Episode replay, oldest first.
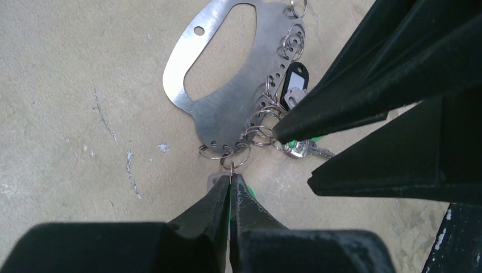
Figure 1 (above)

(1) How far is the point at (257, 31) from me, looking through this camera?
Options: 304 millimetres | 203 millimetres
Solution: 203 millimetres
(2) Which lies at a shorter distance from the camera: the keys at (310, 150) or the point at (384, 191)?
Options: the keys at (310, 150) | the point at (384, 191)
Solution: the point at (384, 191)
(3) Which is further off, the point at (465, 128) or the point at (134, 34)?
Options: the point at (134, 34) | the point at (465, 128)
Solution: the point at (134, 34)
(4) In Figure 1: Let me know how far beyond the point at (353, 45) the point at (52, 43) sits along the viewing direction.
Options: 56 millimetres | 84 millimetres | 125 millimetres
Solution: 56 millimetres
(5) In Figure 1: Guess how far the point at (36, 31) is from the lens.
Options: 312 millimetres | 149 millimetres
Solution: 149 millimetres
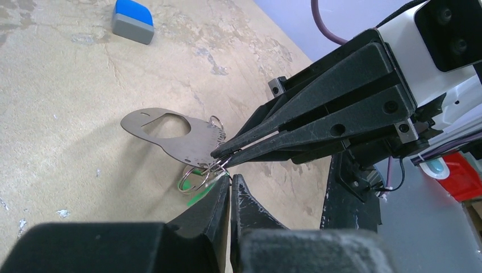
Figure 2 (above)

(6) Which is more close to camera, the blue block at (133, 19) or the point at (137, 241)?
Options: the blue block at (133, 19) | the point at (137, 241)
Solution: the point at (137, 241)
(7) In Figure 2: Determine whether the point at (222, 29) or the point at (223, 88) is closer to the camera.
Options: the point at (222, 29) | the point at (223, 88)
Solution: the point at (223, 88)
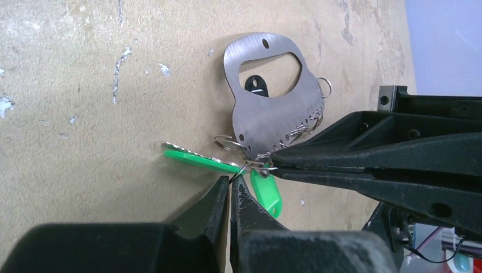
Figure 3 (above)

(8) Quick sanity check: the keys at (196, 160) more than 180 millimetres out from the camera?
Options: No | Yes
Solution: No
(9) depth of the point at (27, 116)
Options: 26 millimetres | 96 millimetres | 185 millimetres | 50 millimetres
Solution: 96 millimetres
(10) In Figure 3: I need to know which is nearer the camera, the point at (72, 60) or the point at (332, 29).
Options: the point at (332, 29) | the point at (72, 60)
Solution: the point at (72, 60)
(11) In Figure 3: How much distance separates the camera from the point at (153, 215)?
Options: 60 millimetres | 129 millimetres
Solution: 129 millimetres
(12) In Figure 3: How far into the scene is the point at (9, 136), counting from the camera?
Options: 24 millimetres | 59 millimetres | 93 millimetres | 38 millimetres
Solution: 93 millimetres
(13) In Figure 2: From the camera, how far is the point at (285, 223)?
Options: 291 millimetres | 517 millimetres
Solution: 291 millimetres
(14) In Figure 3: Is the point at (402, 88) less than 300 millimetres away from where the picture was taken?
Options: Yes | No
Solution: Yes
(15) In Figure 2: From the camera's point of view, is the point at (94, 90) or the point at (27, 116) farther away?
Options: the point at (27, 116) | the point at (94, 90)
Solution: the point at (94, 90)
